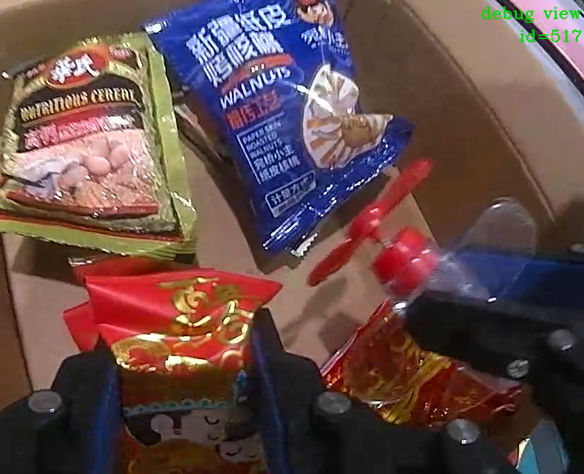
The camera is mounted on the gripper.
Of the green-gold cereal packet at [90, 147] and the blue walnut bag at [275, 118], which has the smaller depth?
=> the green-gold cereal packet
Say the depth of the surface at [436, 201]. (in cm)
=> 24.3 centimetres
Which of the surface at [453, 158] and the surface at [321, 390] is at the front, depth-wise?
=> the surface at [321, 390]
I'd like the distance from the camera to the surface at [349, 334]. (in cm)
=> 21.2 centimetres
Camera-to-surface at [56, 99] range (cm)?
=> 14.8 centimetres
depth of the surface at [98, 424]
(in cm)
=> 7.0 centimetres
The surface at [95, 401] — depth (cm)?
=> 7.4 centimetres
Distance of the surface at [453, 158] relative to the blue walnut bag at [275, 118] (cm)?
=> 10.7 centimetres
